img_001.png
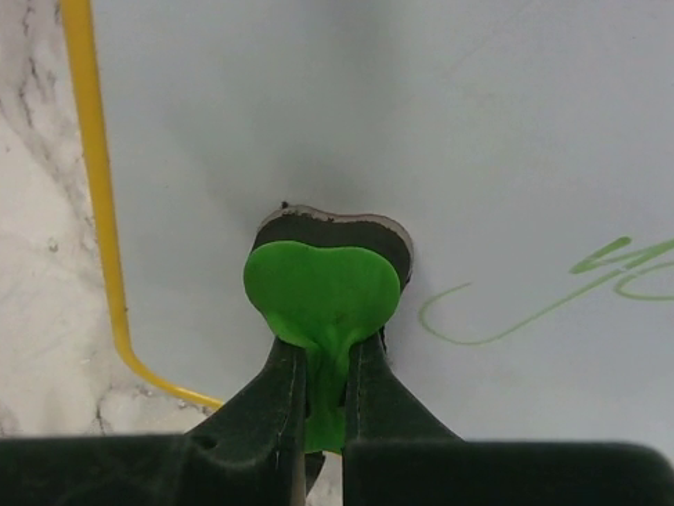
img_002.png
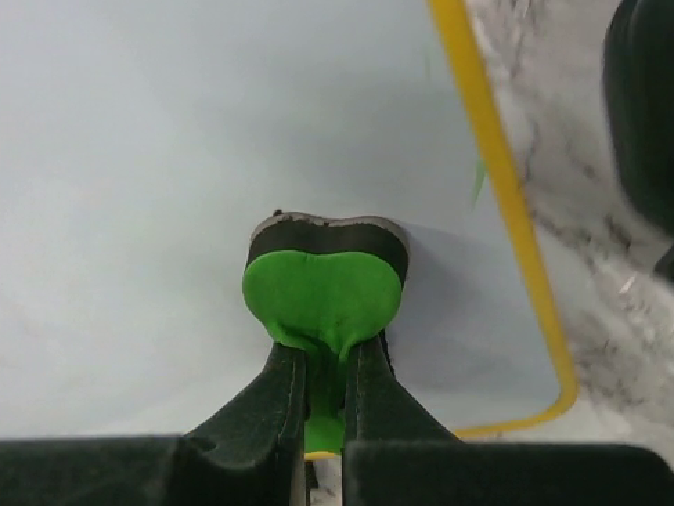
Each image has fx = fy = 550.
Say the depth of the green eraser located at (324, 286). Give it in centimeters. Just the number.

12.0

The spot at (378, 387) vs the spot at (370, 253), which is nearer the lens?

spot at (378, 387)

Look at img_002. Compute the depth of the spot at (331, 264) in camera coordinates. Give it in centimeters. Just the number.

11.8

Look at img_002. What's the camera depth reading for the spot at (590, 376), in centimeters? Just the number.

20.5

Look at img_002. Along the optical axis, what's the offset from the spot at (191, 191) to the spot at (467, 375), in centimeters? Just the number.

4.3

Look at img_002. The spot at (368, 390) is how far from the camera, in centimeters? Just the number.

9.3

